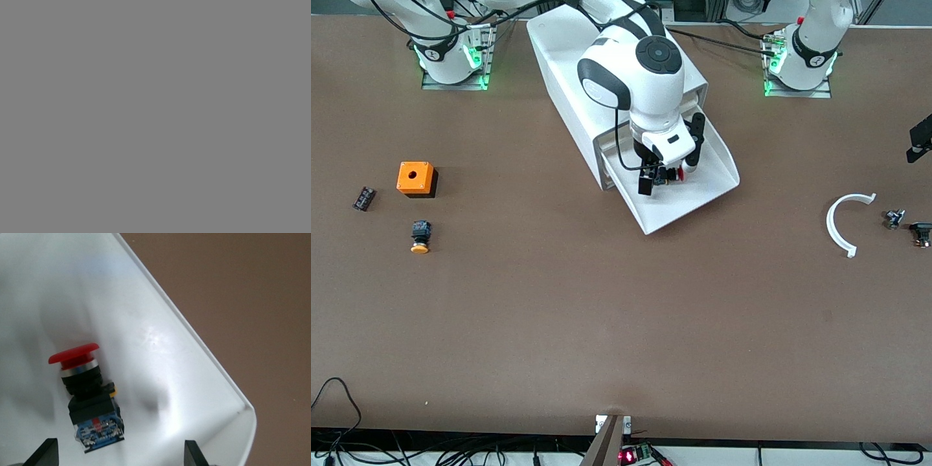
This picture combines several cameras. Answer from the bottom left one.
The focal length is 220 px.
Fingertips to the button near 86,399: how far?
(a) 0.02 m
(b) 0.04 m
(b)

